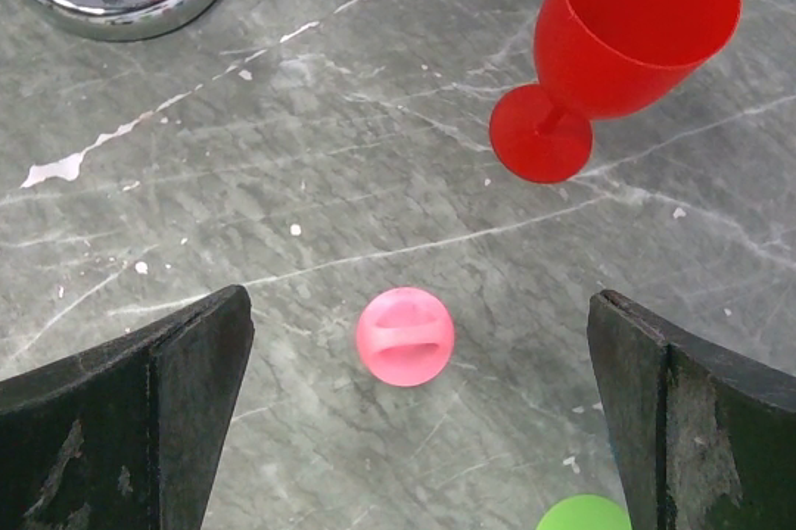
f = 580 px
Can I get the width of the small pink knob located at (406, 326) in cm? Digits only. 4.0
